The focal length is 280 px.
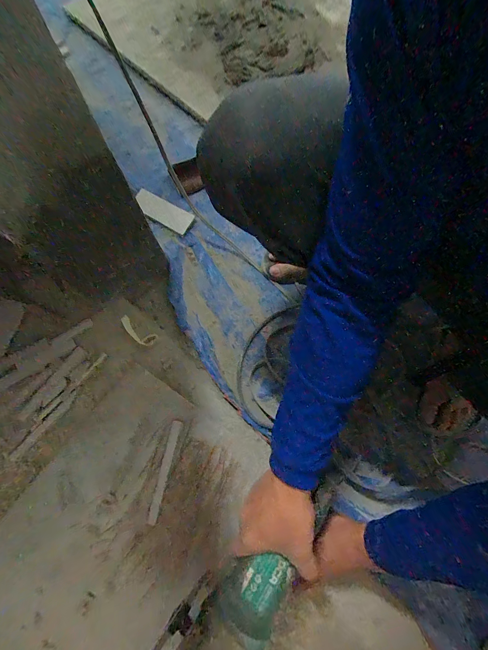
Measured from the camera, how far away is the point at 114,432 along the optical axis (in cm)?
46.6

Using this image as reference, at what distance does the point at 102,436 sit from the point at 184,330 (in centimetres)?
23.3

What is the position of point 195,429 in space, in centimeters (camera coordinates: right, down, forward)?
(-7.9, 17.1, 46.0)

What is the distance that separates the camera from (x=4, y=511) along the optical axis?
435mm

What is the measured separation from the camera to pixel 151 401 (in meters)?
0.477

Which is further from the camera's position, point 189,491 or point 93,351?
point 93,351

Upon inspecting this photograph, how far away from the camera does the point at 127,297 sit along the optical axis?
0.550 meters

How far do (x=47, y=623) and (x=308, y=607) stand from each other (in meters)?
0.374

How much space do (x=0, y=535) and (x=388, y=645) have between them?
1.939 feet

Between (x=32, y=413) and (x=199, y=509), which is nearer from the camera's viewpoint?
(x=199, y=509)

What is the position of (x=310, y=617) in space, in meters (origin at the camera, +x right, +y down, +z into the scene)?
(0.098, 0.433, 0.415)

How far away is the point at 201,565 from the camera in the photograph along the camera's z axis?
0.400 meters

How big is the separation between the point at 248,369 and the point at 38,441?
379 millimetres

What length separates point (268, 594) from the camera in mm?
310

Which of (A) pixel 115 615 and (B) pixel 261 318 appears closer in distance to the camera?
(A) pixel 115 615

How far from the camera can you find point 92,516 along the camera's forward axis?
0.426m

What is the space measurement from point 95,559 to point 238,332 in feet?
1.396

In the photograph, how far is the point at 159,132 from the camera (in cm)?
71.5

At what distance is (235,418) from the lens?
1.611ft

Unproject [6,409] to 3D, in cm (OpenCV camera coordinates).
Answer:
(-41.0, 14.5, 48.4)

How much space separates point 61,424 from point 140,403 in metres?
0.135
